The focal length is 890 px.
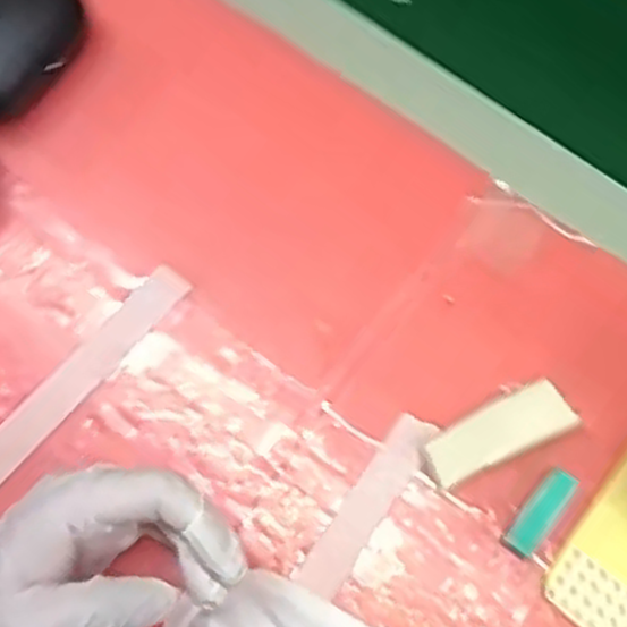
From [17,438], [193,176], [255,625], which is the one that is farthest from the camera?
[193,176]

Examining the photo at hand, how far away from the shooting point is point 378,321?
1.392ft

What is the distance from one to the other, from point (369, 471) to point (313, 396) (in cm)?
4.3

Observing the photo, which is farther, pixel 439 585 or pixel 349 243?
pixel 349 243

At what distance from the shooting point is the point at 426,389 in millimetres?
414

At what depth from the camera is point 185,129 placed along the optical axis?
46.8 cm

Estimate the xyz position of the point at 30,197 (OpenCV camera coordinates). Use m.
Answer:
(-0.141, -0.058, 0.449)

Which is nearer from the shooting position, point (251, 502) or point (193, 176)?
point (251, 502)

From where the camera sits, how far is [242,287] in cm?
43.3

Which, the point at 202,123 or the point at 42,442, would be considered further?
the point at 202,123

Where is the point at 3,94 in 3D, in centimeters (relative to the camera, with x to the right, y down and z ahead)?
(-15.0, -10.6, 43.8)

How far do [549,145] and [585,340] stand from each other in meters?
0.402

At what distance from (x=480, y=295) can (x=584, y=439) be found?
8.3cm

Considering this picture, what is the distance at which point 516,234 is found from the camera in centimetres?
43.0

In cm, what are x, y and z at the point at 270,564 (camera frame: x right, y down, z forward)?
(-1.9, 10.9, 39.0)

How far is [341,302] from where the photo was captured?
0.429 metres

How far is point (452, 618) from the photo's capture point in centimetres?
38.3

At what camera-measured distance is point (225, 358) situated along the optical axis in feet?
1.377

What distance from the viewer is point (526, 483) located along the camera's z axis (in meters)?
0.400

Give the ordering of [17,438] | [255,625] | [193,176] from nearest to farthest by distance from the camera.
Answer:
[255,625] < [17,438] < [193,176]

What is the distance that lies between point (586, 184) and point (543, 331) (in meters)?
0.413

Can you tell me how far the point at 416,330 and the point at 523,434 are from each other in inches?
2.72
